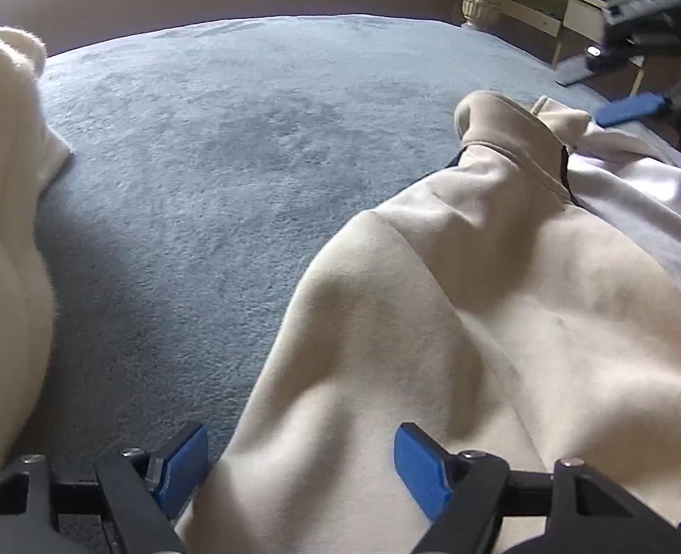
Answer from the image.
Operator: Work out how far the surface at (24, 296) is from the camera's viewpoint. Answer in metres. Number only.
Robot: 0.149
Operator: Which is at less depth: the surface at (549, 156) or the surface at (455, 347)?
Robot: surface at (455, 347)
Operator: I'd like the distance from the camera to the surface at (224, 106). Answer in metres. Number only.
Robot: 0.345
Operator: What's the camera's distance to the surface at (81, 319)? Answer in metres. Number only.
Robot: 0.173
